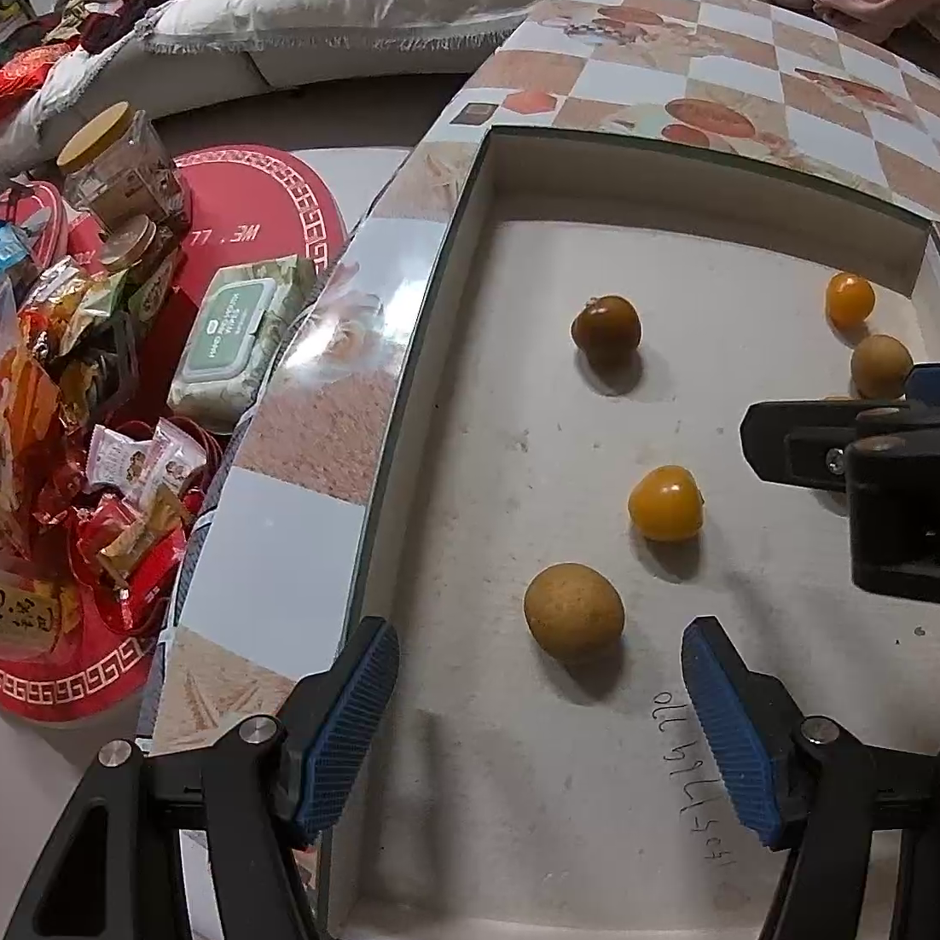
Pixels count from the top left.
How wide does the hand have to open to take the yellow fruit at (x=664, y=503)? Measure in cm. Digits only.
2.1
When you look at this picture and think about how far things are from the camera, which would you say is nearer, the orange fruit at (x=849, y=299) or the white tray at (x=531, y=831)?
white tray
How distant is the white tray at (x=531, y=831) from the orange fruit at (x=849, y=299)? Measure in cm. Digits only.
21.8
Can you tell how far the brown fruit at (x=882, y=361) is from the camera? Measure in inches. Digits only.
6.1
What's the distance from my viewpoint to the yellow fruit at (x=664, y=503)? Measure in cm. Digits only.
14.0
